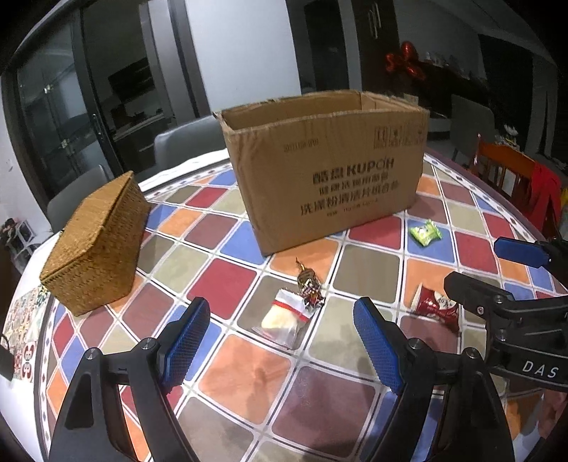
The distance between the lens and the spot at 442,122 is 200 centimeters.
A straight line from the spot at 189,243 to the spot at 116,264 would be 11 centimeters long.
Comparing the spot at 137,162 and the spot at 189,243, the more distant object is the spot at 137,162.
